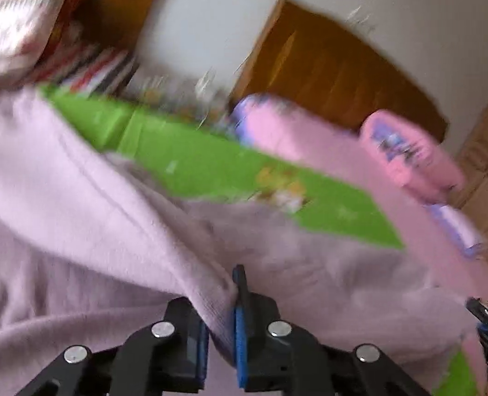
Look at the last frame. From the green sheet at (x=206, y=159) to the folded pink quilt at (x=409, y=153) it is 1.322 metres.
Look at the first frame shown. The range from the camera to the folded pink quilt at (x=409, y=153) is 1.336 metres.
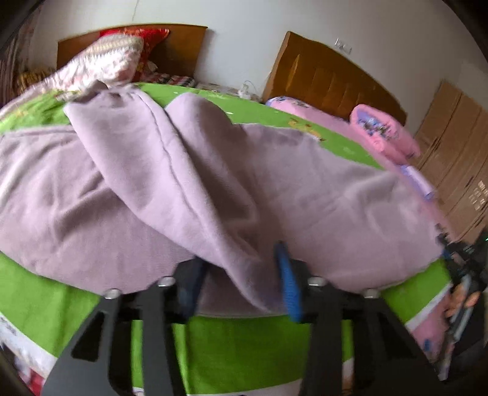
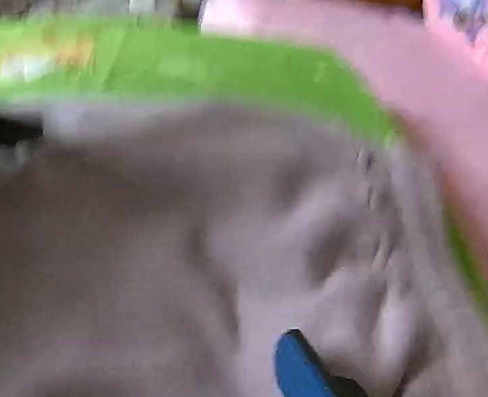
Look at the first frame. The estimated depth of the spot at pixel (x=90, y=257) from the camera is 0.149 metres.
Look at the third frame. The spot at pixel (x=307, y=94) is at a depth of 0.382 metres.
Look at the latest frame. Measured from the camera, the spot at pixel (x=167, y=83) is 0.341 metres away.
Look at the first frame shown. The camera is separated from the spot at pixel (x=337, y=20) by 1.351 metres.
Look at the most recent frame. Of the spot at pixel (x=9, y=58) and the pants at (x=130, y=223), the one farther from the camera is the spot at pixel (x=9, y=58).
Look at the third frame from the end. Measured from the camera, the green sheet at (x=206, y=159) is 0.441 metres away.
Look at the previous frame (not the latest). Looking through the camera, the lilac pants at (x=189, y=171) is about 0.115 metres away.
